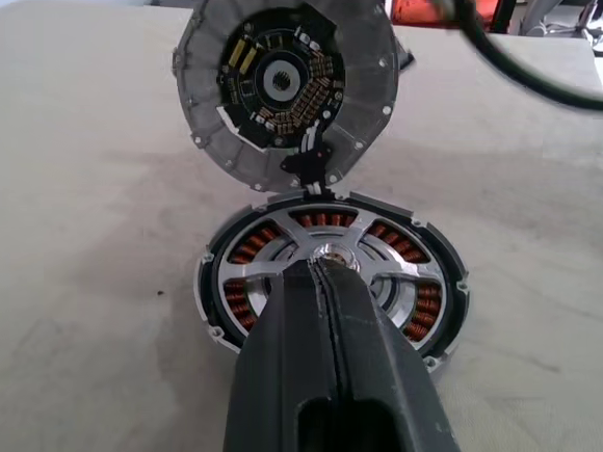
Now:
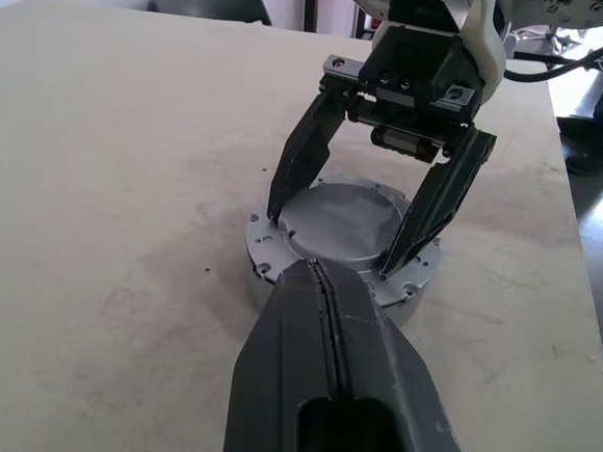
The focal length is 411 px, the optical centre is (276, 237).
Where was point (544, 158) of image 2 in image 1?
[597, 148]
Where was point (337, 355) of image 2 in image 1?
on the gripper
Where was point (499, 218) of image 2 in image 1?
[546, 222]
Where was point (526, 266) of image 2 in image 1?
[589, 287]
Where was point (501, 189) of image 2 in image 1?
[545, 186]
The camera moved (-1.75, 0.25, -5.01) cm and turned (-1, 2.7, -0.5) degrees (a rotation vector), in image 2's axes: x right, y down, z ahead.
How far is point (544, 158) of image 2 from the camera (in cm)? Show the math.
Match in image 1: (597, 148)
Lens distortion: too large to triangulate
Depth by eye ≈ 29.2 cm
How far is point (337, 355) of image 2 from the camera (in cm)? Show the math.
Match in image 1: it moves with the camera, so can't triangulate
Depth by eye ≈ 6.1 cm
